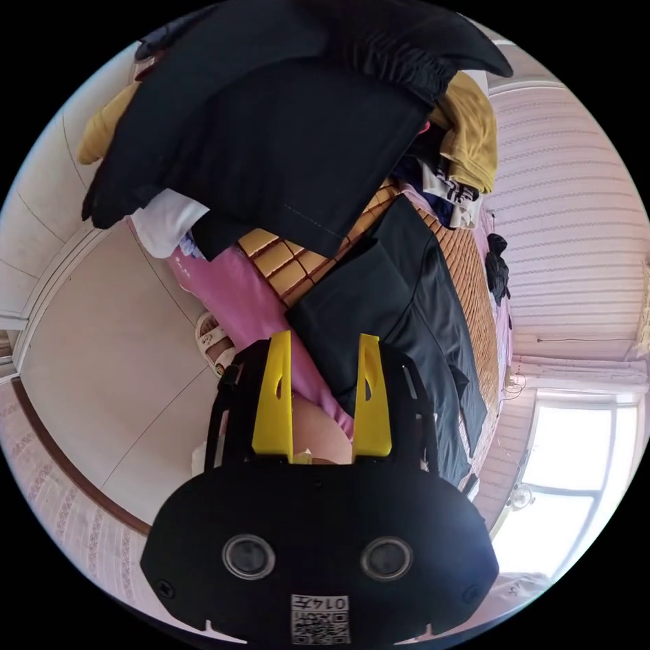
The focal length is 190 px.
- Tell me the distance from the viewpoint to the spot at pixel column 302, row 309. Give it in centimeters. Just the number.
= 19.5
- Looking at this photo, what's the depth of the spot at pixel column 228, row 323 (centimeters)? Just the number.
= 19.6
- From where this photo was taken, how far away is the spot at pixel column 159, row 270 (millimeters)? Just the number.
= 479
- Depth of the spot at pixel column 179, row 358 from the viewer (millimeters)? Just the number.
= 517
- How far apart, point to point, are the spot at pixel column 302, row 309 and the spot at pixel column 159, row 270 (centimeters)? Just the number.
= 60.8
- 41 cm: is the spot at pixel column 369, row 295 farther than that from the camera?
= No
